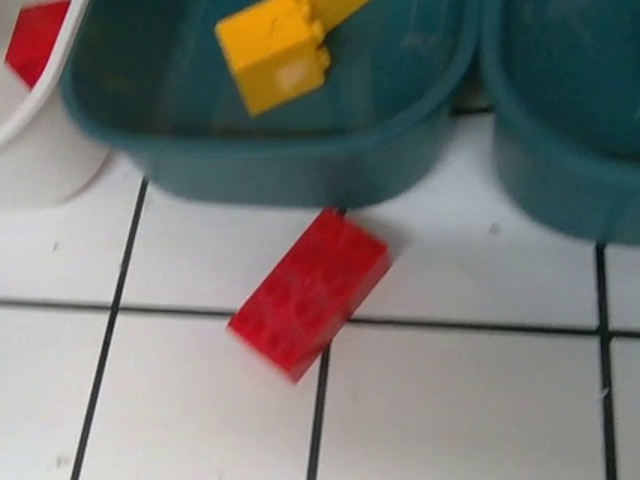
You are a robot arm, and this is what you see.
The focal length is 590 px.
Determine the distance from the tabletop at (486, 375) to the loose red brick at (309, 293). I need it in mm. 72 mm
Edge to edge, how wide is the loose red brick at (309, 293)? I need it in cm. 3.5 cm
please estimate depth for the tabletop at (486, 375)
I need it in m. 0.217 m
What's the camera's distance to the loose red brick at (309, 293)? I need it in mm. 228 mm
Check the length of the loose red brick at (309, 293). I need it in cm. 6.3 cm
